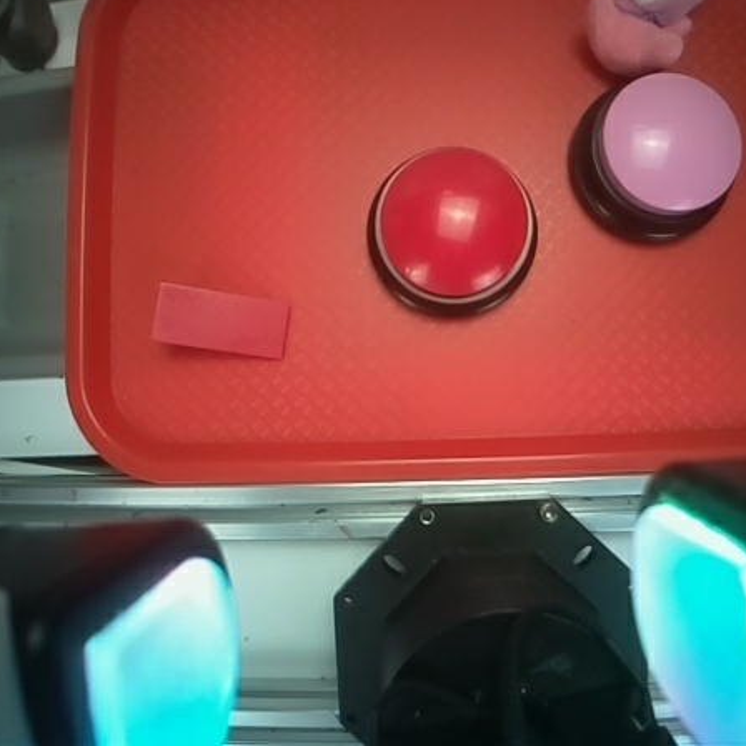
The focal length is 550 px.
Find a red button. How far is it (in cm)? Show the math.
Pixel: (452, 233)
Opposite edges: (372, 229), (535, 229)
Size in the image = 535 - 372 = 163 px
True size ~ 8.0 cm
Distance from the camera = focal length * true size / size in the image = 550 * 8.0 / 163 = 27.0 cm
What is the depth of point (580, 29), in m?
0.30
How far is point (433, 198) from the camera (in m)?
0.26
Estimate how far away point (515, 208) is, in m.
0.27
